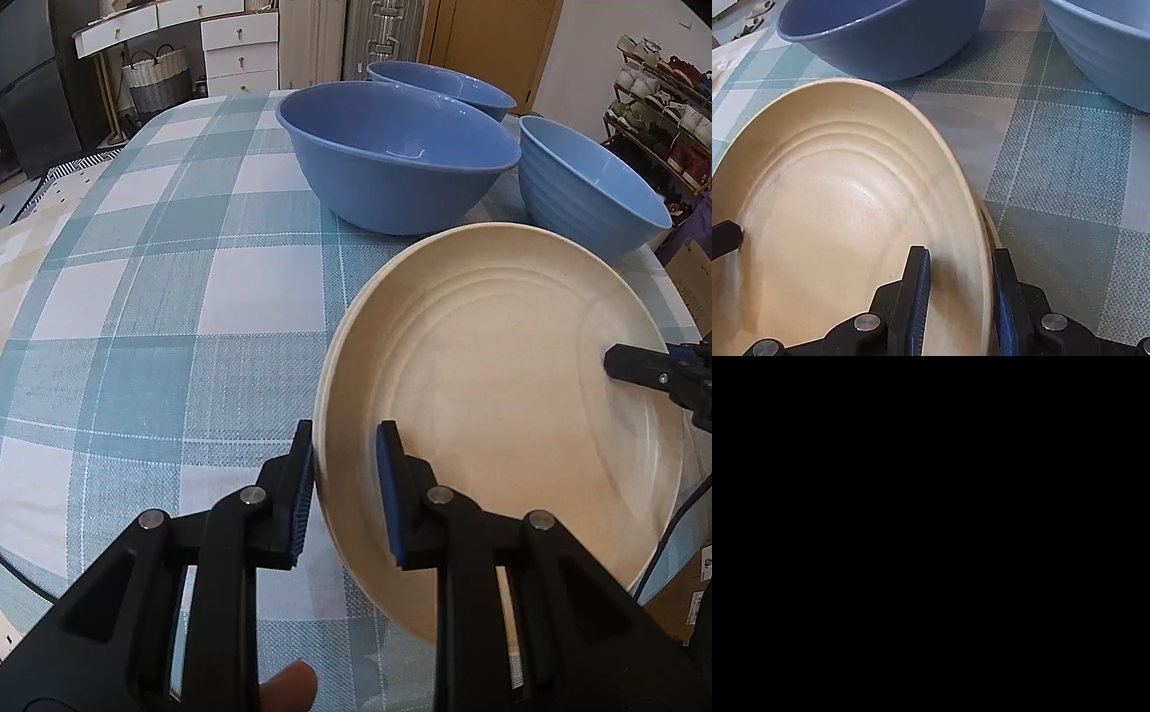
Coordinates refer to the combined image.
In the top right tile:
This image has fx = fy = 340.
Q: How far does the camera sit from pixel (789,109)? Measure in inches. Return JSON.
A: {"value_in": 7.1}
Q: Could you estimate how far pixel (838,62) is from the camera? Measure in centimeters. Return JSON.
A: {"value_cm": 21.8}
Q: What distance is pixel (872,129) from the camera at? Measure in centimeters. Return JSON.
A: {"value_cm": 16.3}
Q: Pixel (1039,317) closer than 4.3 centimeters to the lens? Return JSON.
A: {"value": false}
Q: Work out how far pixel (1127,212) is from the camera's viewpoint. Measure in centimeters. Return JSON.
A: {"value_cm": 15.6}
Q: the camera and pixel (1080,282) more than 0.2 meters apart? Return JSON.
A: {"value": false}
